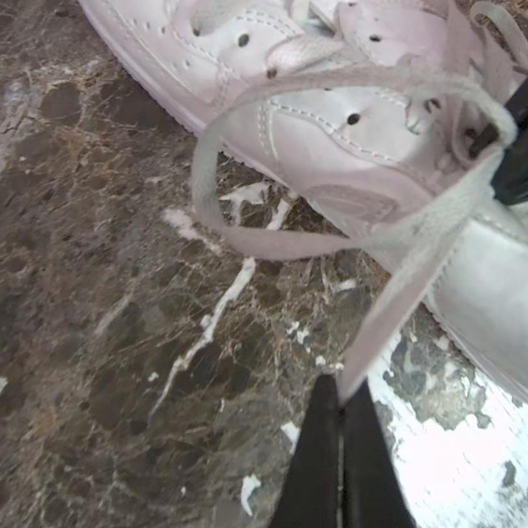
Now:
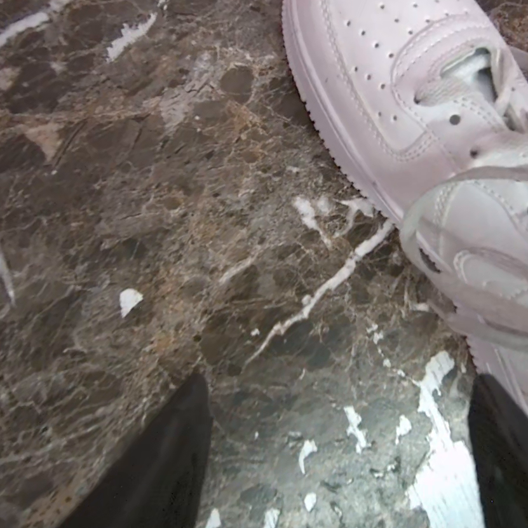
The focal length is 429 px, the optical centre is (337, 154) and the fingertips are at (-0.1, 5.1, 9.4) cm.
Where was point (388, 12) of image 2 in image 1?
out of view
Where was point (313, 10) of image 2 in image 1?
out of view
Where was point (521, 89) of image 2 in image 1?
out of view
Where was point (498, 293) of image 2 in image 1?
[356, 233]
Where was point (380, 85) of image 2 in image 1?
[160, 30]
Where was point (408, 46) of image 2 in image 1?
out of view
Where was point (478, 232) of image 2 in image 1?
[307, 169]
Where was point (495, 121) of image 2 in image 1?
[288, 27]
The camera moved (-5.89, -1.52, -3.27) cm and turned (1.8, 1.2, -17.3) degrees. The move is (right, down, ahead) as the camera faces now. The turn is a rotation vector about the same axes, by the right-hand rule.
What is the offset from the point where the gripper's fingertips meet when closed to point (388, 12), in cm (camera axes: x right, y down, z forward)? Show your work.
Match in image 1: out of view, so can't triangulate
Estimated depth ≈ 16.7 cm
Right of the camera ≈ 2.0 cm
Down from the camera ≈ -5.2 cm
From the fingertips = (right, down, depth) - fingertips = (2.0, -5.2, 16.7) - (-0.1, 5.1, 9.4) = (2.1, -10.3, 7.3) cm
If I closed now, would that point be between the fingertips? no
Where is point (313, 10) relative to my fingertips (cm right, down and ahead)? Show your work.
Match in image 1: out of view, so can't triangulate
Estimated depth ≈ 17.8 cm
Right of the camera ≈ -1.0 cm
Down from the camera ≈ -5.6 cm
From the fingertips = (right, down, depth) - fingertips = (-1.0, -5.6, 17.8) - (-0.1, 5.1, 9.4) = (-0.9, -10.7, 8.4) cm
If I closed now, would that point be between the fingertips? no
